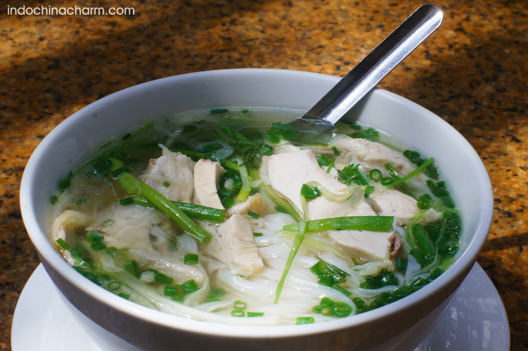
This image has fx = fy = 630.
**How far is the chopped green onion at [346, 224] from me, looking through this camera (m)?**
About 0.250 metres.

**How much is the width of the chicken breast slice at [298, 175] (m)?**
Looks like 0.022 metres.

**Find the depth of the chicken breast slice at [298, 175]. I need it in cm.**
I'd say 27.9 centimetres.

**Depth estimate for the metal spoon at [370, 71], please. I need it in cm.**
30.0 centimetres, roughly.

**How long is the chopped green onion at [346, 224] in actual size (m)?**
Approximately 0.044 metres.

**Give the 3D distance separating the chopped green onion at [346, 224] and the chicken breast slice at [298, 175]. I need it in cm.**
My estimate is 3.9 centimetres.

